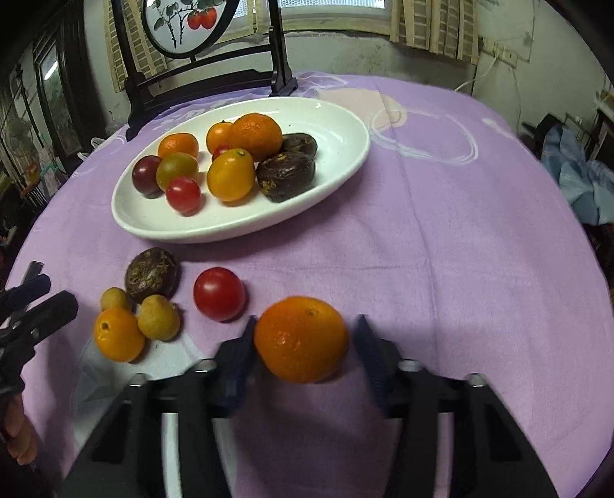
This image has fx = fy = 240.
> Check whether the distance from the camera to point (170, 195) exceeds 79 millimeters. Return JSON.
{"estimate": true}
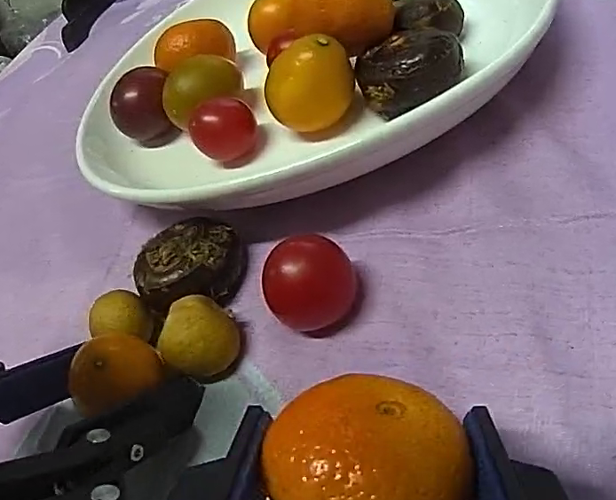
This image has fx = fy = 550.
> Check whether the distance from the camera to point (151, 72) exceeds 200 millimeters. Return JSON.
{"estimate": true}
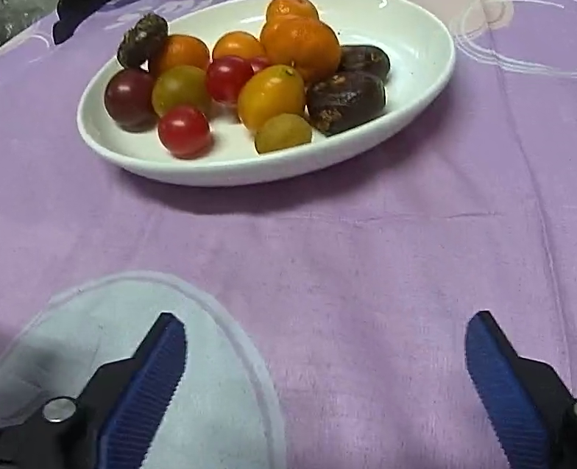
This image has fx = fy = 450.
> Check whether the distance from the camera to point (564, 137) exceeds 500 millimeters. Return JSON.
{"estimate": false}
